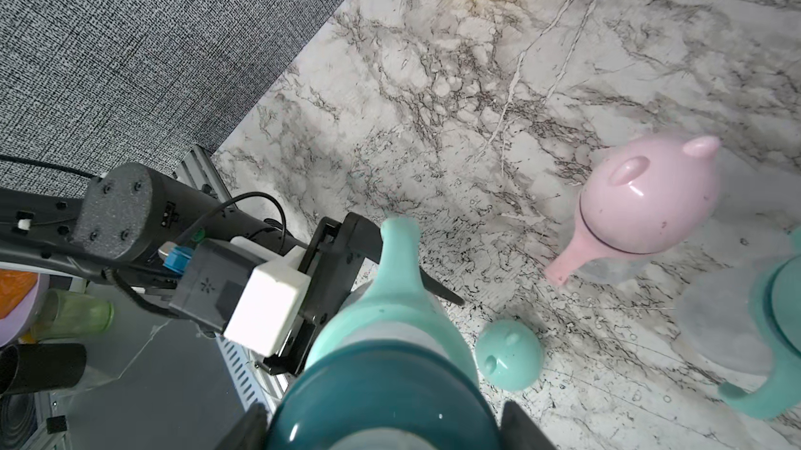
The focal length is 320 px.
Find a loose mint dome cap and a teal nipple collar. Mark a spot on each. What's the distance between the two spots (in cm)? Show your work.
Loose mint dome cap: pixel (510, 354), depth ≈ 31.2 cm
Teal nipple collar: pixel (380, 439), depth ≈ 7.5 cm
Offset in the image plane ≈ 13.6 cm
Depth offset = 31.2 − 7.5 = 23.7 cm
Straight-line distance = √(offset in the image plane² + depth offset²) = √(13.6² + 23.7²) = 27.3 cm
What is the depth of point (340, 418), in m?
0.078
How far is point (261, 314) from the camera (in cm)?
13.7
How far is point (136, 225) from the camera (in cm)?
19.1
